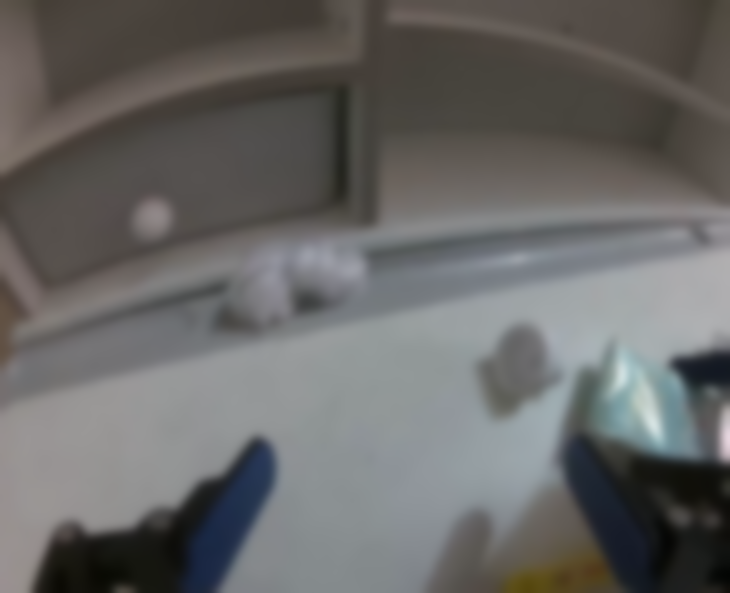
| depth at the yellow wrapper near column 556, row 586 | 9.1 cm |
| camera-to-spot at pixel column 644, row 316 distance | 18.6 cm |
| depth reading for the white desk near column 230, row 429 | 14.6 cm |
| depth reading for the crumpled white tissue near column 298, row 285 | 17.6 cm |
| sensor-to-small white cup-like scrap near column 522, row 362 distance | 14.4 cm |
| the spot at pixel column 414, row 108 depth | 32.3 cm |
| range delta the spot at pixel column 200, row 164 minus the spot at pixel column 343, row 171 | -4.0 cm |
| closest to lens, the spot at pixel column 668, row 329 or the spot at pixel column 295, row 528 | the spot at pixel column 295, row 528 |
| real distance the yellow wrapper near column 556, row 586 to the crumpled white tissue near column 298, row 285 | 16.7 cm |
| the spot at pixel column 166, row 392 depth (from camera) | 15.8 cm |
